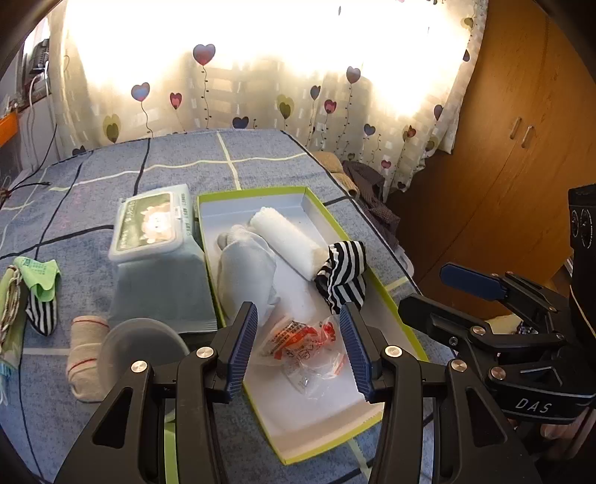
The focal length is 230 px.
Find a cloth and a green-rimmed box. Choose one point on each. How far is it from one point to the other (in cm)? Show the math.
Cloth: pixel (246, 271), depth: about 18.1 cm
Green-rimmed box: pixel (372, 305), depth: about 22.8 cm
Gap in the image plane: about 12.8 cm
Depth gap = 22.8 - 18.1 = 4.7 cm
Total distance = sqrt(gap in the image plane^2 + depth gap^2) = sqrt(12.8^2 + 4.7^2) = 13.6 cm
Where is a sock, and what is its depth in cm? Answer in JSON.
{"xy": [343, 275], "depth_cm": 20.1}
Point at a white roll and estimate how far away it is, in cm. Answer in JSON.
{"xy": [287, 242], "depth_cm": 24.6}
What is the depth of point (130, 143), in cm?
37.8
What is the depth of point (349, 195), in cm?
35.7
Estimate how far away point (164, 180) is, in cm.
30.9
